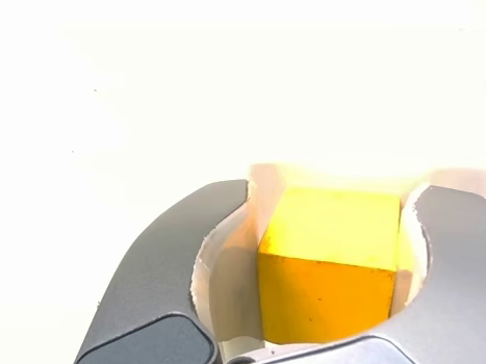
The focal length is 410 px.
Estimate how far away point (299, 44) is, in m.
0.121
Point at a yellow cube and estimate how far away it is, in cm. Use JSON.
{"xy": [327, 255], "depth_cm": 11.1}
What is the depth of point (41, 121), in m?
0.169
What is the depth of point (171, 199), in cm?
17.1
